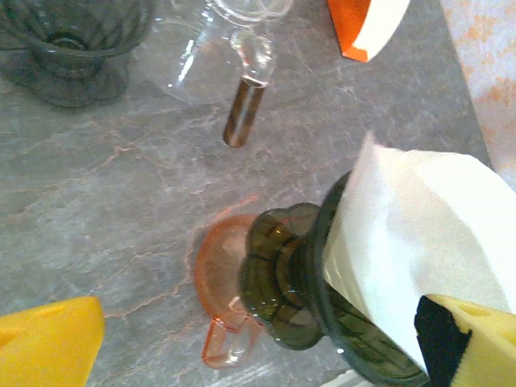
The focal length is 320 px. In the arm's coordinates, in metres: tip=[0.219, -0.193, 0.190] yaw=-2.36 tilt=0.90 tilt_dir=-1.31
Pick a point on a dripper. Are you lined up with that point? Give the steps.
Dripper: at (282, 282)
Going straight down, the gripper lands at: (136, 300)
Offset right in the image ≈ 0.071 m
Offset up in the image ≈ 0.011 m
Image right, in the arm's axes = (cos(yaw), sin(yaw)) = (cos(-2.36), sin(-2.36)) = (-0.710, -0.704)
Image up, in the arm's axes = (-sin(yaw), cos(yaw)) = (0.704, -0.710)
Move = offset right × image right + offset up × image up = 0.071 × (-0.710, -0.704) + 0.011 × (0.704, -0.710) = (-0.043, -0.058) m
Target = tip + move = (0.219, -0.193) + (-0.043, -0.058) = (0.176, -0.251) m
Length of the move = √((-0.043)² + (-0.058)²) = 0.072 m
Lined up (within 0.02 m)? 0.072 ≥ 0.02, so no
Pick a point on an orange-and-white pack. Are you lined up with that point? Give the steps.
Orange-and-white pack: at (367, 24)
Going straight down, the gripper lands at: (136, 300)
Offset right in the image ≈ 0.241 m
Offset up in the image ≈ 0.332 m
Image right, in the arm's axes = (cos(yaw), sin(yaw)) = (cos(-2.36), sin(-2.36)) = (-0.710, -0.704)
Image up, in the arm's axes = (-sin(yaw), cos(yaw)) = (0.704, -0.710)
Move = offset right × image right + offset up × image up = 0.241 × (-0.710, -0.704) + 0.332 × (0.704, -0.710) = (0.063, -0.405) m
Target = tip + move = (0.219, -0.193) + (0.063, -0.405) = (0.282, -0.598) m
Length of the move = √(0.063² + (-0.405)²) = 0.410 m
Lined up (within 0.02 m)? 0.410 ≥ 0.02, so no
